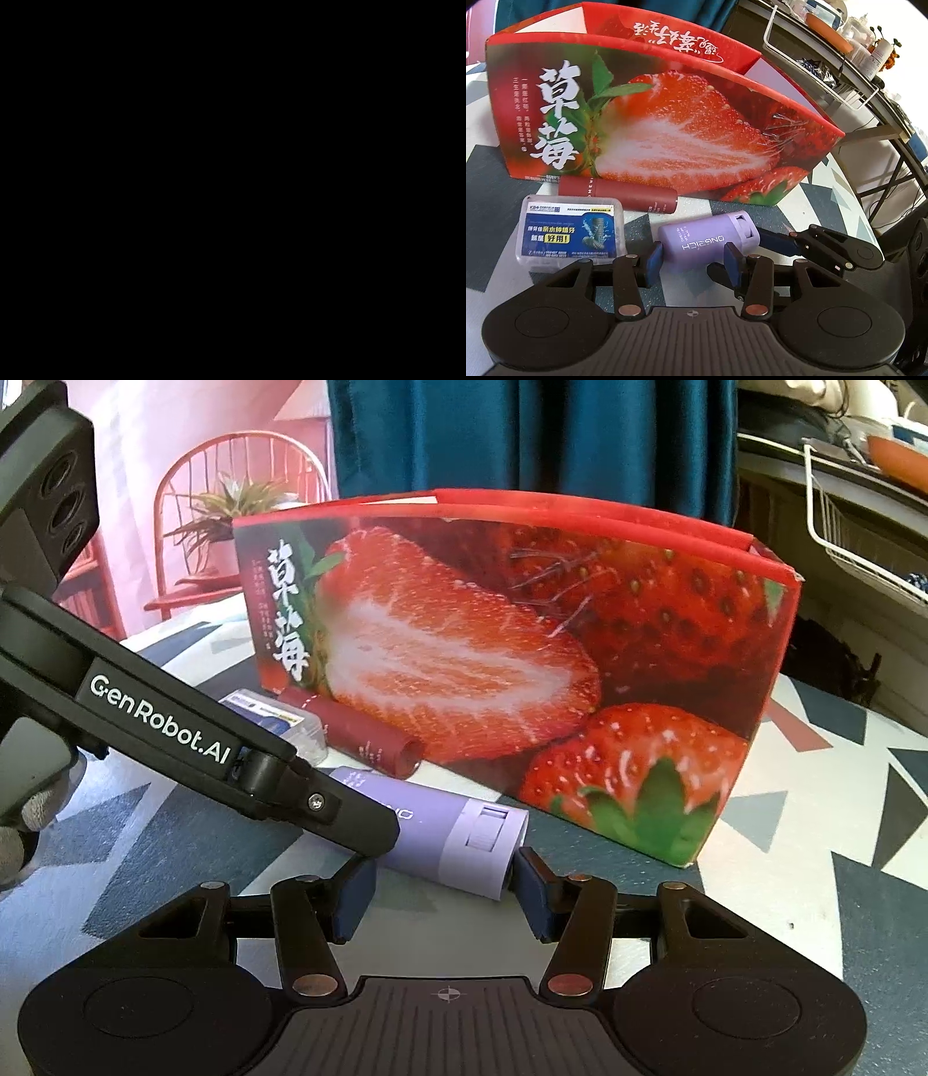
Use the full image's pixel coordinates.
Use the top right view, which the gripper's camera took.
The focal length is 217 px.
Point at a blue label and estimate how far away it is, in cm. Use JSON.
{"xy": [571, 231], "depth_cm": 12.5}
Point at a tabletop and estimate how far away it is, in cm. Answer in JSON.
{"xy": [826, 196], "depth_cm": 34.9}
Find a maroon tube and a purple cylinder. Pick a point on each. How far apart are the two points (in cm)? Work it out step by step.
Maroon tube: at (619, 194), depth ≈ 16.5 cm
Purple cylinder: at (708, 242), depth ≈ 16.5 cm
Gap across the image ≈ 8.0 cm
Depth gap = 16.5 − 16.5 = 0.0 cm
Distance = √(gap across the image² + depth gap²) = √(8.0² + 0.0²) = 8.0 cm
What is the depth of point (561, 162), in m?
0.15
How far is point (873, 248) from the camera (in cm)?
14.9
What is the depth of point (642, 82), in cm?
11.1
